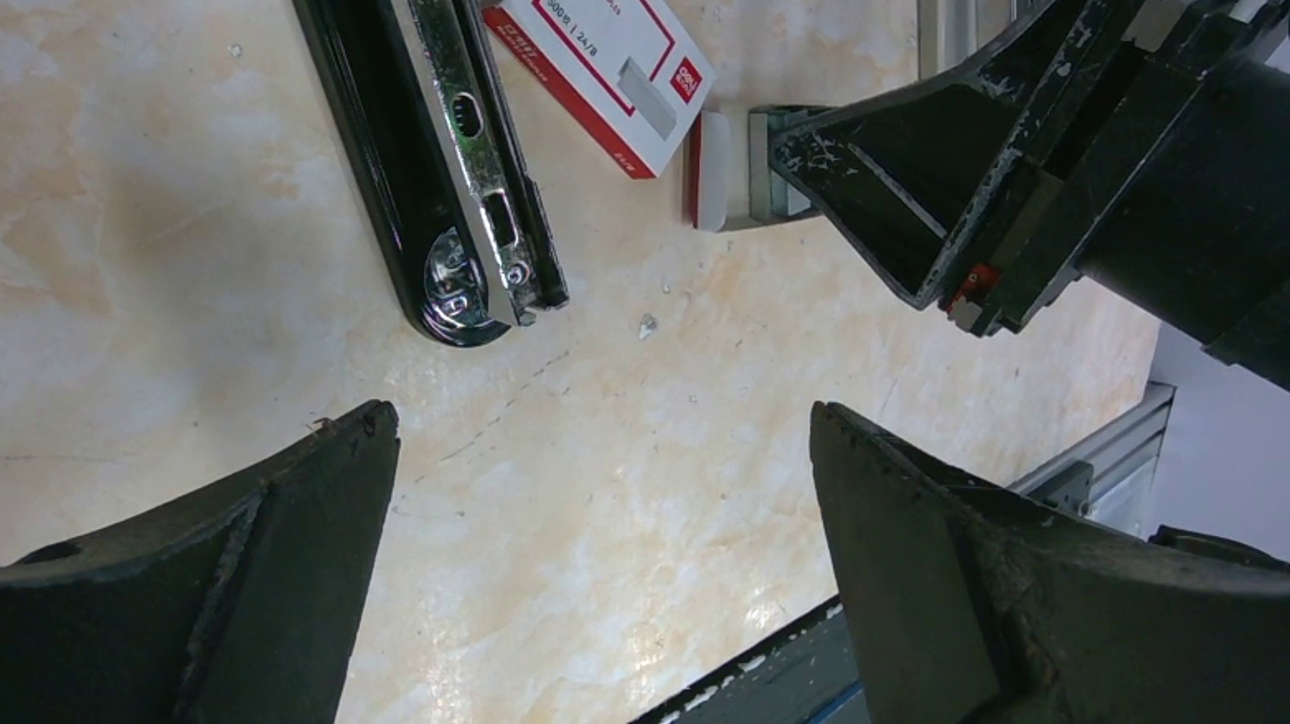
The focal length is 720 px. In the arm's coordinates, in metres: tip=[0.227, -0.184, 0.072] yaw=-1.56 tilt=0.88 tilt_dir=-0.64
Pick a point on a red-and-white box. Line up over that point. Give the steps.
Red-and-white box: at (578, 15)
Going straight down, the gripper lands at: (467, 358)
Offset right in the image ~ 0.025 m
Offset up in the image ~ 0.090 m
Image right, in the arm's axes = (cos(yaw), sin(yaw)) = (cos(-1.56), sin(-1.56)) = (0.011, -1.000)
Image up, in the arm's axes = (-sin(yaw), cos(yaw)) = (1.000, 0.011)
Move = offset right * image right + offset up * image up = 0.025 * (0.011, -1.000) + 0.090 * (1.000, 0.011) = (0.090, -0.024) m
Goal = tip + move = (0.227, -0.184) + (0.090, -0.024) = (0.317, -0.208) m
Distance to move = sqrt(0.090**2 + (-0.024)**2) = 0.093 m
Lined up to begin with (within 0.02 m)? 0.093 >= 0.02, so no
